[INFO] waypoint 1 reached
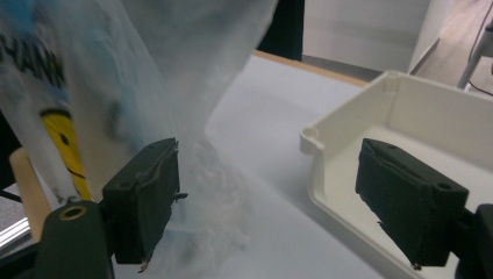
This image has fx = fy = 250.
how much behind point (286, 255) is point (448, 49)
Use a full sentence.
Along the viewing axis, point (448, 49) lies beyond point (286, 255) by 1708 mm.

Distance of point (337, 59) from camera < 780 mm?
no

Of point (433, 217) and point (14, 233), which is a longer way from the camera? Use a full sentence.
Comparing point (433, 217) with point (14, 233), the object at greater depth is point (14, 233).

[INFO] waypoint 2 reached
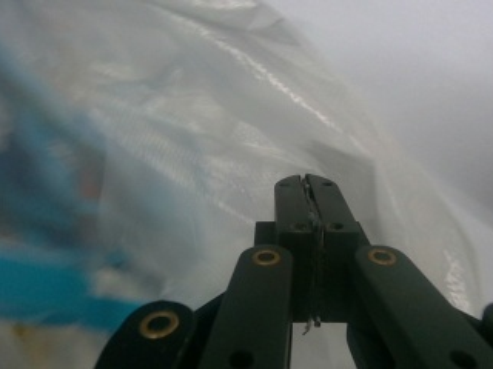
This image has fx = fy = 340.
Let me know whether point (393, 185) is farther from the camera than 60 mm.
yes

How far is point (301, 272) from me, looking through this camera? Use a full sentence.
Measured from the camera, point (301, 272) is 81 mm away.

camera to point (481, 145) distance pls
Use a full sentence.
The distance from the camera to point (481, 145) is 139 mm.

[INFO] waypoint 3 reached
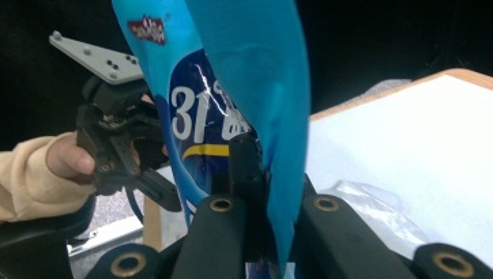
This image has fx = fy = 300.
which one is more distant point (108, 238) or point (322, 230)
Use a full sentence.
Of point (108, 238) and point (322, 230), the camera is farther from point (108, 238).

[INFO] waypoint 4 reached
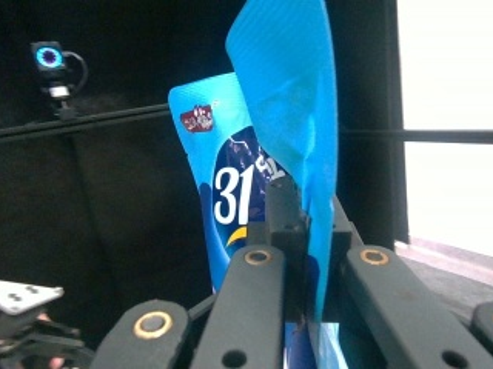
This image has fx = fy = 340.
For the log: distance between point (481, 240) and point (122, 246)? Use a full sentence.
The distance from point (481, 240) to point (122, 246) is 1676 mm.

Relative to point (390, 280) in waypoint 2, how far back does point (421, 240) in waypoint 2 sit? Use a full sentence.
The difference in camera distance, point (421, 240) in waypoint 2 minus point (390, 280) in waypoint 2, is 67 mm.

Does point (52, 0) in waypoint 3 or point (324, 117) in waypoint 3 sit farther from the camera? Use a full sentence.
Between point (52, 0) in waypoint 3 and point (324, 117) in waypoint 3, the object deeper in the scene is point (52, 0) in waypoint 3.

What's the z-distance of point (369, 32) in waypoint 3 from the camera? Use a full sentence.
Point (369, 32) in waypoint 3 lies at roughly 1239 mm from the camera.

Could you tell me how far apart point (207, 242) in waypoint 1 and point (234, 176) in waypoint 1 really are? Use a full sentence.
Going straight from point (207, 242) in waypoint 1 to point (234, 176) in waypoint 1 covers 95 mm.

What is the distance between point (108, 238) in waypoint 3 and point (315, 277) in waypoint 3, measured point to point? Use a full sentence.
The vector from point (108, 238) in waypoint 3 to point (315, 277) in waypoint 3 has a length of 1411 mm.

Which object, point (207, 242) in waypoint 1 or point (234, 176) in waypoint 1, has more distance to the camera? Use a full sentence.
Of point (207, 242) in waypoint 1 and point (234, 176) in waypoint 1, the one with the larger depth is point (234, 176) in waypoint 1.

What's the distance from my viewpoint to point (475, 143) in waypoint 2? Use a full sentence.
The range from the camera to point (475, 143) in waypoint 2 is 140 mm.

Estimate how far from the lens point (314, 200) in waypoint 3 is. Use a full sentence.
Point (314, 200) in waypoint 3 sits 76 mm from the camera.

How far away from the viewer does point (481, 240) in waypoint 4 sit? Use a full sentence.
The z-distance from the camera to point (481, 240) in waypoint 4 is 1598 mm.

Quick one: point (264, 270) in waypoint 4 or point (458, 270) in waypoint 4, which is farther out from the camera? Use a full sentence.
Of point (458, 270) in waypoint 4 and point (264, 270) in waypoint 4, the one farther from the camera is point (458, 270) in waypoint 4.

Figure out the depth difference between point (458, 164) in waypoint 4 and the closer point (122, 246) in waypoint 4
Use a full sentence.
Along the viewing axis, point (458, 164) in waypoint 4 lies beyond point (122, 246) in waypoint 4 by 286 mm.

